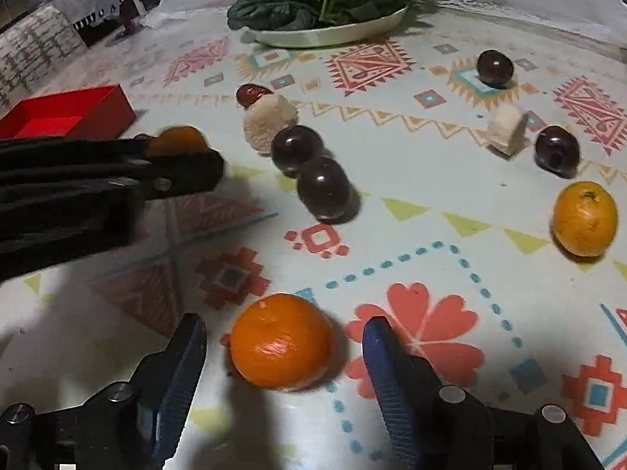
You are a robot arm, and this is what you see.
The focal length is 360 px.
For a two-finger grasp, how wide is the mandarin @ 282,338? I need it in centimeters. That'd be about 3.4 centimeters.
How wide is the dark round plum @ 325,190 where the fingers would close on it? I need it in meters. Maybe 0.023 meters.
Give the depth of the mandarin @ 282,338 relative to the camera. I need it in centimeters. I'd estimate 10.9 centimeters.
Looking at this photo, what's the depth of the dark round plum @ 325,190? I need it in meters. 0.155 meters from the camera.
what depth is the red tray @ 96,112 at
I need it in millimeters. About 249 millimeters.
